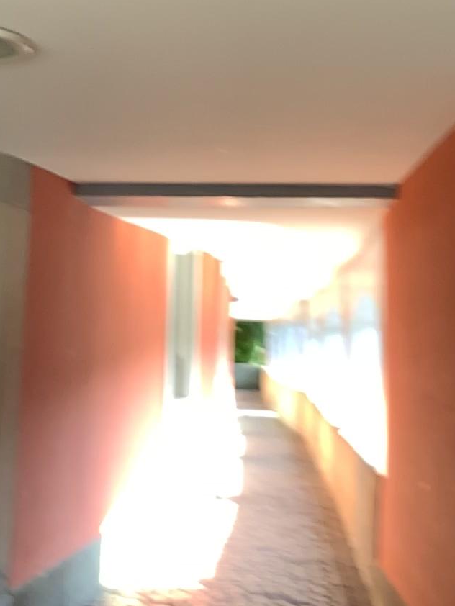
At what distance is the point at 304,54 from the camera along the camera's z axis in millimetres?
2943

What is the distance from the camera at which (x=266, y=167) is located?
4.69 meters

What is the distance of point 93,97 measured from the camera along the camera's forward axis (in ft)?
11.5

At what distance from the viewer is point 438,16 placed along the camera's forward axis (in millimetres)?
2574

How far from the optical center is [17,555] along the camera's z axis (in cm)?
505

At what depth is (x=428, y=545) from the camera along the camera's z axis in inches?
166

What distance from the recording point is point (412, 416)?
4338 mm

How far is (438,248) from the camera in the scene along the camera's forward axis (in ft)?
13.3
